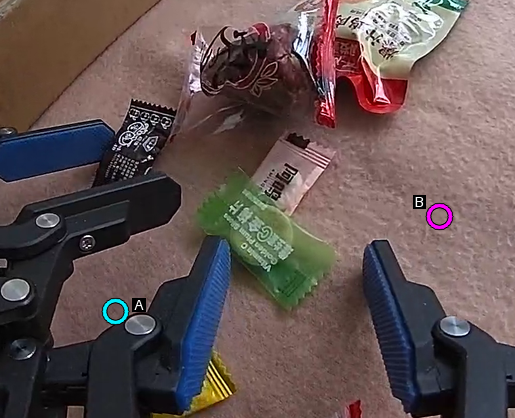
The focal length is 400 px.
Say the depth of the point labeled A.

~142 mm

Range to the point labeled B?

~128 mm

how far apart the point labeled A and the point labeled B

~121 mm

